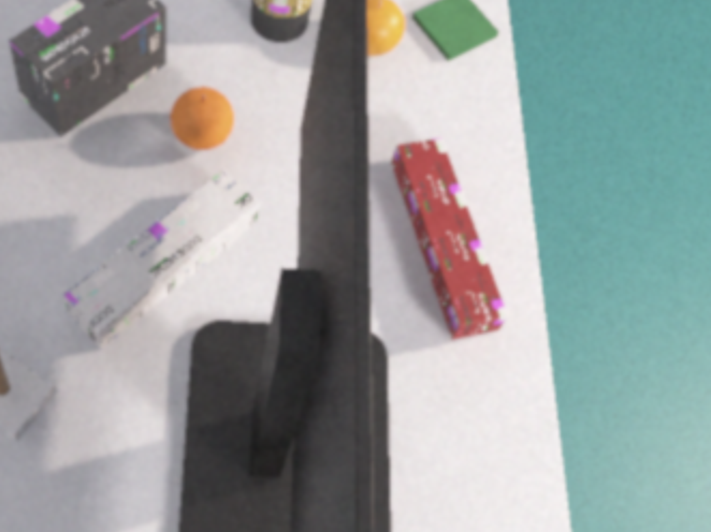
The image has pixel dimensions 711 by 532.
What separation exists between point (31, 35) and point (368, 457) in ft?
2.042

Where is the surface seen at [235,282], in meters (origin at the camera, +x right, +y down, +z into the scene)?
(-0.107, 0.014, 0.994)

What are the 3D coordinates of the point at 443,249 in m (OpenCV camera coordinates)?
(0.077, -0.014, 1.001)

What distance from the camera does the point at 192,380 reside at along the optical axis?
3.071 feet

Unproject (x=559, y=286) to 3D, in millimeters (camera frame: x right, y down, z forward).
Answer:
(321, 32, 1828)

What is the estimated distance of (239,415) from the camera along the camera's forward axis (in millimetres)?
929

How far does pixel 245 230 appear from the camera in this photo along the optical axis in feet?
3.332

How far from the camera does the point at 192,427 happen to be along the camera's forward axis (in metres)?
0.918

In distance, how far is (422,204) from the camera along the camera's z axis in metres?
1.019

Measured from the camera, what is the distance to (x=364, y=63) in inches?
24.06

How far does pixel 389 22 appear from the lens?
108.5 cm

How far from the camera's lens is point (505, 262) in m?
1.043

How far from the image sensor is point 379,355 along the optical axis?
0.972 metres
